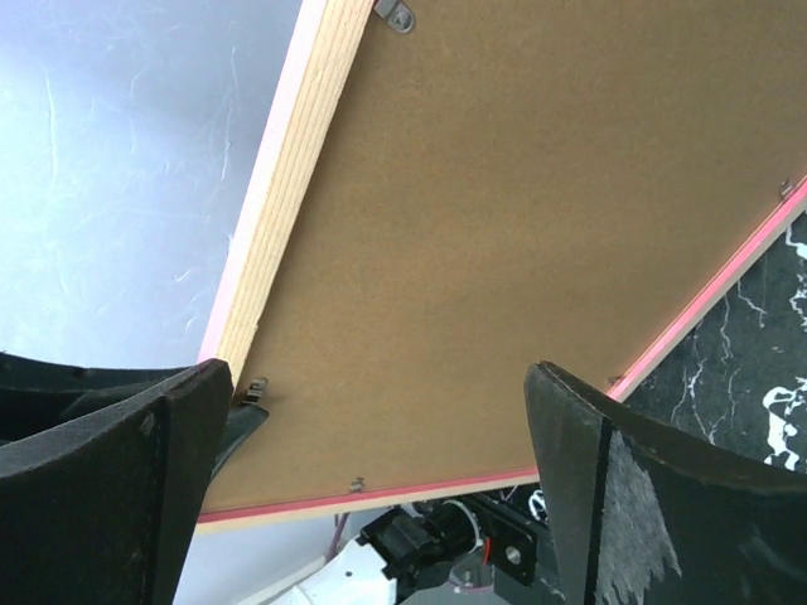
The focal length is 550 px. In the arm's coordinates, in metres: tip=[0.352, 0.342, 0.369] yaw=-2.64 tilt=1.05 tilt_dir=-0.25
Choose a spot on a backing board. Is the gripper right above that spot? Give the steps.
Backing board: pixel (568, 144)
Spot straight below the gripper: (797, 256)
Gap right in the image ≈ -0.039 m
Gap up in the image ≈ 0.066 m
Image right, in the arm's axes = (cos(yaw), sin(yaw)) = (cos(-2.64), sin(-2.64)) = (-0.877, -0.481)
Image up, in the arm's axes = (-sin(yaw), cos(yaw)) = (0.481, -0.877)
Move = gap right × image right + gap up × image up = -0.039 × (-0.877, -0.481) + 0.066 × (0.481, -0.877) = (0.066, -0.039) m
Goal = tip + move = (0.352, 0.342) + (0.066, -0.039) = (0.418, 0.303) m
Length of the move = √(0.066² + (-0.039)²) = 0.077 m
Lined up (within 0.02 m)? 0.077 ≥ 0.02, so no
